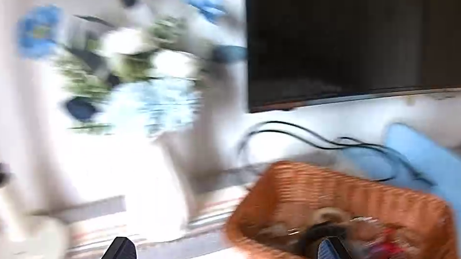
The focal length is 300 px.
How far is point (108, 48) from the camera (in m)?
0.292
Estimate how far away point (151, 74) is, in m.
0.330
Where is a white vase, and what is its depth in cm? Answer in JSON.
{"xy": [158, 195], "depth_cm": 37.2}
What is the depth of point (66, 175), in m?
0.459
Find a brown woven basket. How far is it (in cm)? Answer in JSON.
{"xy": [290, 188], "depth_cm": 46.7}
